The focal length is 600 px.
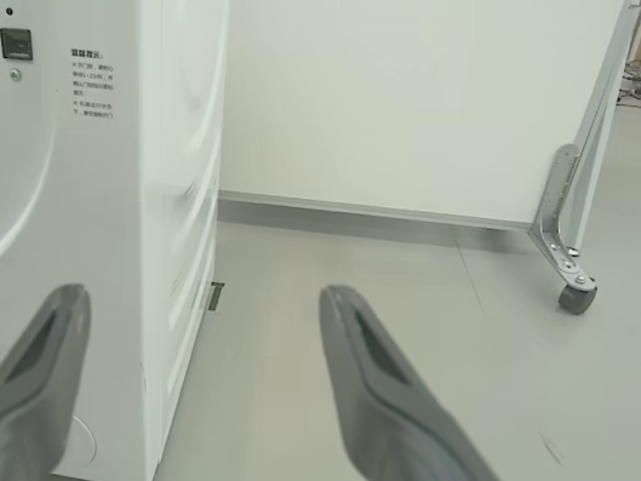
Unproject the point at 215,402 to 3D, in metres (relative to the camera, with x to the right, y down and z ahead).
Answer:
(-0.141, 0.223, 0.788)

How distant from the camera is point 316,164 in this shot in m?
1.149

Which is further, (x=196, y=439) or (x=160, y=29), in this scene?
(x=196, y=439)

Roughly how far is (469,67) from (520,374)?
1.675 feet

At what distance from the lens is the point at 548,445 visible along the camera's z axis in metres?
0.826

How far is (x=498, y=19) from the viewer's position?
1053 millimetres

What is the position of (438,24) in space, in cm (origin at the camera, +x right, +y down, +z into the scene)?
(18.2, -34.6, 104.9)

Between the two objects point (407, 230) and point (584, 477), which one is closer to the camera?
point (584, 477)

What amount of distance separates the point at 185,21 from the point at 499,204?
813 mm

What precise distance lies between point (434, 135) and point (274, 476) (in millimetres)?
689

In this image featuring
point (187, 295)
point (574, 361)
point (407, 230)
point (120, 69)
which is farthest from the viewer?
point (407, 230)

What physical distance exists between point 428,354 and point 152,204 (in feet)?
2.010

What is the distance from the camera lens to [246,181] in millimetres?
1159

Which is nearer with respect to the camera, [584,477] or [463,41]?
[584,477]

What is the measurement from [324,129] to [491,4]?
0.317 metres

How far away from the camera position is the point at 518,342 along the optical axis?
1029 millimetres

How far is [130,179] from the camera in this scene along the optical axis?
17.30 inches

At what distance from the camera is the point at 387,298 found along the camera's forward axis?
108.4 cm

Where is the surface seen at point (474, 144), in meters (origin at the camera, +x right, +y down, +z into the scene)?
(0.264, -0.167, 1.149)

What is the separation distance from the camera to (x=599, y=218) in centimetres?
154.0

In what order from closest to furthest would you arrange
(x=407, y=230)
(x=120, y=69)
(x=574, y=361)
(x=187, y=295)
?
(x=120, y=69) < (x=187, y=295) < (x=574, y=361) < (x=407, y=230)

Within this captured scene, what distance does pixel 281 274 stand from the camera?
43.87 inches

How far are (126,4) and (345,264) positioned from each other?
2.748 feet
